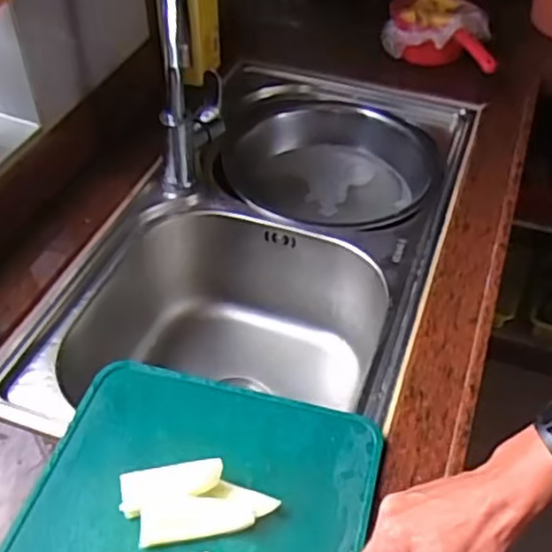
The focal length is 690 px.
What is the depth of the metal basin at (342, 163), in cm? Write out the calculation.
Endpoints: (221, 144), (434, 185)
Real span ≈ 33.6 cm
Apparent span = √((434 - 221)² + (185 - 144)²) = 217 px
Depth = focal length × real span / apparent span = 690 × 33.6 / 217 = 106.8 cm
